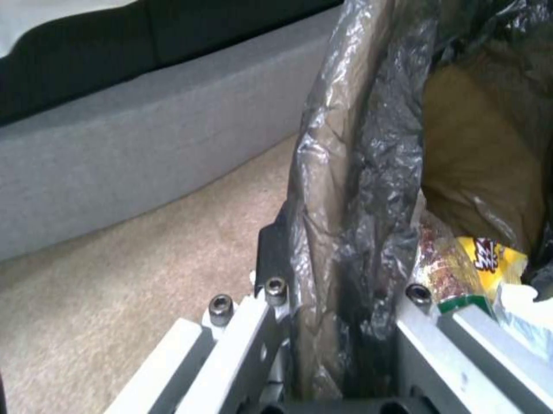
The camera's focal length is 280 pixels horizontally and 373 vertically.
**Question:** How far from the point at [31, 169] is the point at [294, 64]? (Unit: cm)
**Answer:** Close to 38.0 centimeters.

**Question:** distance from camera to the point at [294, 64]? (Unit: cm)
**Answer:** I'd say 46.6 centimeters.

**Question:** Tell me the distance from the viewpoint to the point at [31, 169]. (Unit: cm)
**Answer:** I'd say 33.3 centimeters.

**Question:** What's the straight distance from the point at [104, 85] over to the point at [74, 94]? (Unit: cm)
**Answer:** About 3.3 centimeters apart.

**Question:** Range to the point at [59, 62]? (Unit: cm)
**Answer:** 30.1 centimeters or so.

